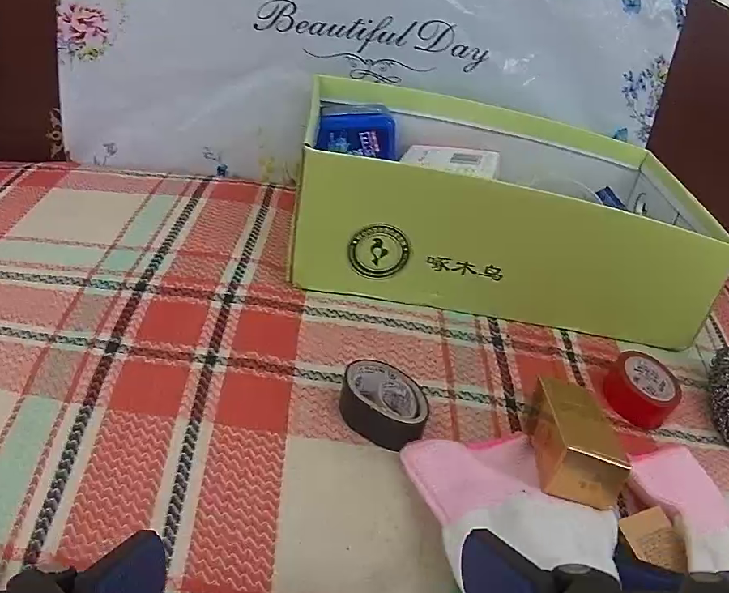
> Compute the depth of the surface at x=81, y=452 in camera coordinates.
22.8 cm
> How far apart, point to point, are the surface at x=160, y=484 and the surface at x=463, y=104?
34.7 cm
> depth from camera for the surface at x=621, y=194
47.6 cm
> How far off is the surface at x=392, y=420 from whoever took this picture?
25.7 cm
